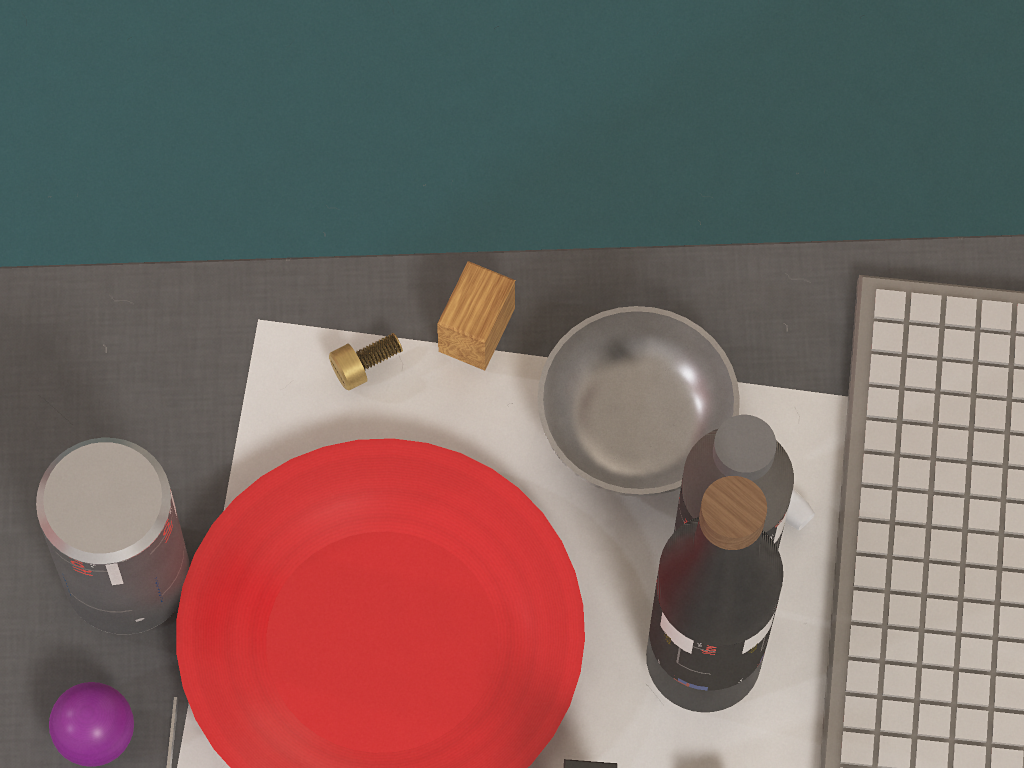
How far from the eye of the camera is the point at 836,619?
1727mm

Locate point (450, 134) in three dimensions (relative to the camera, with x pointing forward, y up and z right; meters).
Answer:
(2.644, 0.197, -0.049)

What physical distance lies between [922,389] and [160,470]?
0.41 meters

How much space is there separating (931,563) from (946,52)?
1010mm

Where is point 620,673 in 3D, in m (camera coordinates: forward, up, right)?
(1.730, -0.150, 0.056)

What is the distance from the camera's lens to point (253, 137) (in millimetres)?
2642

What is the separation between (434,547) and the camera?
5.743 feet

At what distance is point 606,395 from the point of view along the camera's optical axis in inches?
70.19

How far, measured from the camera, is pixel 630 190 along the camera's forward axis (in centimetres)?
262.7

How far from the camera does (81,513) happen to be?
5.352 feet

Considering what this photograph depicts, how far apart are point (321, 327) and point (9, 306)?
16.9 cm

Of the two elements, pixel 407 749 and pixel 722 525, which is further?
pixel 407 749

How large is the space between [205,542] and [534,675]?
18.4 cm

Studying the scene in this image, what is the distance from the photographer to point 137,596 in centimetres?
168.0

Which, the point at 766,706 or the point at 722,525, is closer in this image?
the point at 722,525

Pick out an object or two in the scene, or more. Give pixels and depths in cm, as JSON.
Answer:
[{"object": "block", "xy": [476, 315], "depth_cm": 175.9}, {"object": "bowl", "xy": [634, 398], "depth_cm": 178.2}]

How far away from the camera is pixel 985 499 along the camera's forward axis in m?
1.75

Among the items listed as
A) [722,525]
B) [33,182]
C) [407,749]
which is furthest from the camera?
[33,182]
